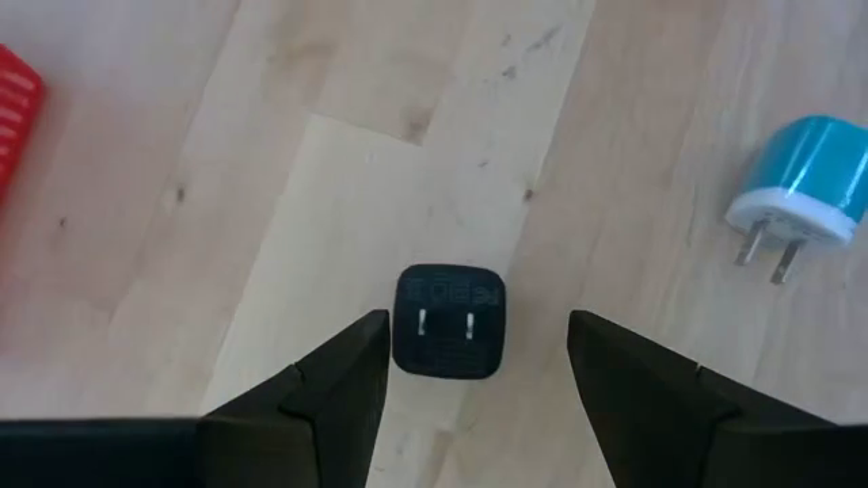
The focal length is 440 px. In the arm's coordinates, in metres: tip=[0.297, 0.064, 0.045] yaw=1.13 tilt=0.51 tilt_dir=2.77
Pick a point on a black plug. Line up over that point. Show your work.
Black plug: at (448, 321)
Where the gripper would land: (476, 325)
Gap right in the picture ≈ -0.008 m
Gap up in the picture ≈ 0.001 m
Picture right, in the arm's axes = (cos(yaw), sin(yaw)) = (cos(1.13), sin(1.13)) = (0.427, 0.904)
Picture up, in the arm's axes = (-sin(yaw), cos(yaw)) = (-0.904, 0.427)
Move = gap right × picture right + gap up × picture up = -0.008 × (0.427, 0.904) + 0.001 × (-0.904, 0.427) = (-0.004, -0.007) m
New position = tip + move = (0.297, 0.064) + (-0.004, -0.007) = (0.293, 0.057) m
Length of the move = √((-0.004)² + (-0.007)²) = 0.008 m
Lined up to begin with (within 0.02 m)? 0.008 < 0.02, so yes
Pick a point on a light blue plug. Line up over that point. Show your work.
Light blue plug: at (803, 183)
Where the gripper would land: (476, 325)
Gap right in the picture ≈ 0.100 m
Gap up in the picture ≈ 0.042 m
Picture right, in the arm's axes = (cos(yaw), sin(yaw)) = (cos(1.13), sin(1.13)) = (0.427, 0.904)
Picture up, in the arm's axes = (-sin(yaw), cos(yaw)) = (-0.904, 0.427)
Move = gap right × picture right + gap up × picture up = 0.100 × (0.427, 0.904) + 0.042 × (-0.904, 0.427) = (0.005, 0.108) m
New position = tip + move = (0.297, 0.064) + (0.005, 0.108) = (0.302, 0.172) m
Length of the move = √(0.005² + 0.108²) = 0.108 m
Lined up to begin with (within 0.02 m)? 0.108 ≥ 0.02, so no
